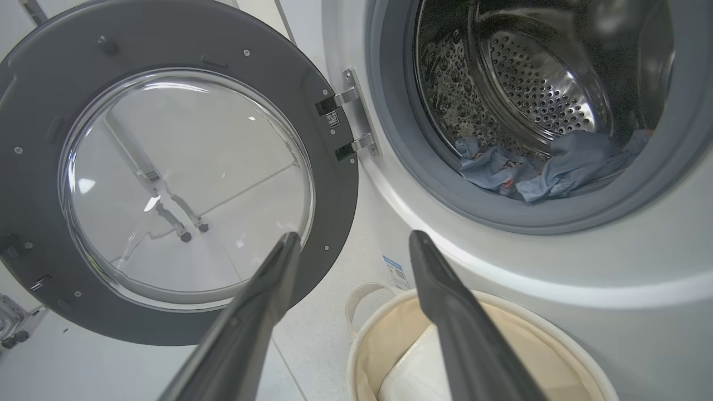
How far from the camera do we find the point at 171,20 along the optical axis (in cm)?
30.4

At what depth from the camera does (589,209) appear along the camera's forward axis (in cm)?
24.1

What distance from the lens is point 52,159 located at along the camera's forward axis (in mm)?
301

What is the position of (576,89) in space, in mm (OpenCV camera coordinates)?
(421, -207, 502)

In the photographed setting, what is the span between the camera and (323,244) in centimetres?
46.3

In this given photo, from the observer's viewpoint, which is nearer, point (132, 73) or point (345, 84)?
point (132, 73)

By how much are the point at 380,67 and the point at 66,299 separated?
1.650 feet

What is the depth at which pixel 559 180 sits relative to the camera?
1.040ft

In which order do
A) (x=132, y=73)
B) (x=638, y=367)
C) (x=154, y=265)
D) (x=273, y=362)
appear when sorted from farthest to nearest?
(x=273, y=362) → (x=154, y=265) → (x=132, y=73) → (x=638, y=367)

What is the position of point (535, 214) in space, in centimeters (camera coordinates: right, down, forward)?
(20.9, 1.8, 31.3)

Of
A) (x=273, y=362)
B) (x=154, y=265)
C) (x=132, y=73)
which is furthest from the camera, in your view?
(x=273, y=362)

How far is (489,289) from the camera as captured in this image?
38.7 centimetres

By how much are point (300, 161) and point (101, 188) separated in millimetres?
253

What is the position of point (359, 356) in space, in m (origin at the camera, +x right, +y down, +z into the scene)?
(0.007, 0.222, 0.384)

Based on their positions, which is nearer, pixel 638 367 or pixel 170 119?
pixel 638 367

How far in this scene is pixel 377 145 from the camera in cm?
45.6

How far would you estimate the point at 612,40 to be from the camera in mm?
425

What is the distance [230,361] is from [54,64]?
408 mm

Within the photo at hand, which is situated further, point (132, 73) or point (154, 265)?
point (154, 265)

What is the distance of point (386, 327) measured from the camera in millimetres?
428

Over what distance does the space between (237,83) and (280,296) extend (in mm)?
346

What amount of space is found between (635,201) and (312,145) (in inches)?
14.11

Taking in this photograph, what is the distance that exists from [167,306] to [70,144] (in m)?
0.244
